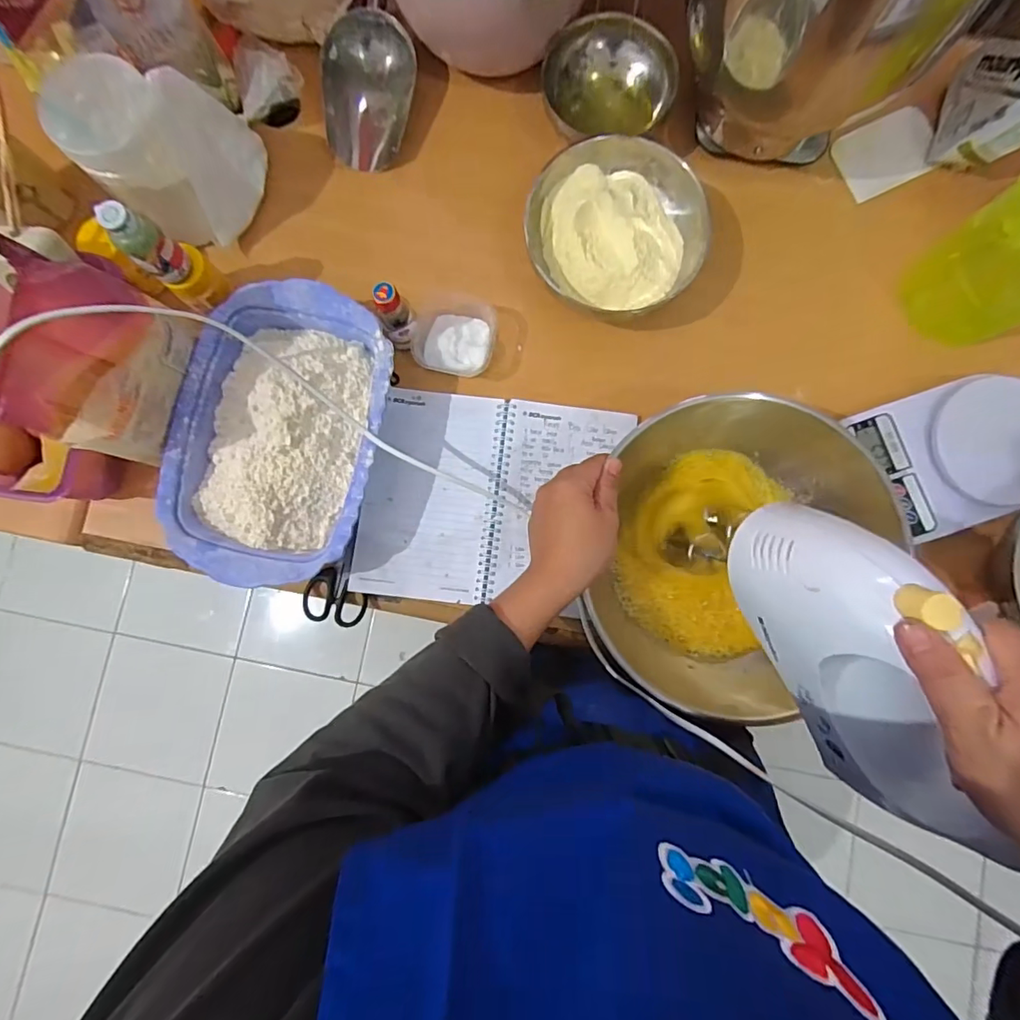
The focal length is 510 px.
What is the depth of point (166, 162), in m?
0.425
